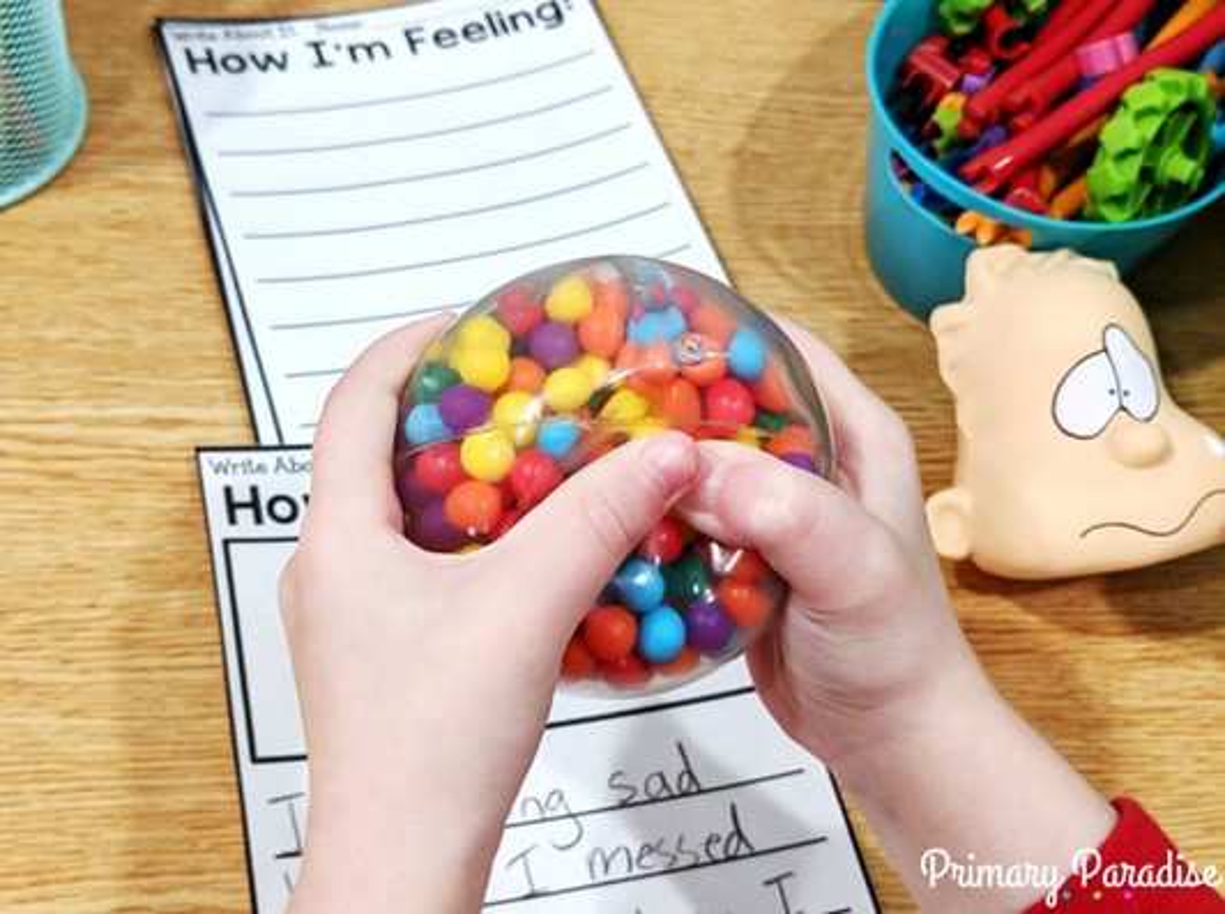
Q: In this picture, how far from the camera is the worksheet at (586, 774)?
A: 51.9 cm.
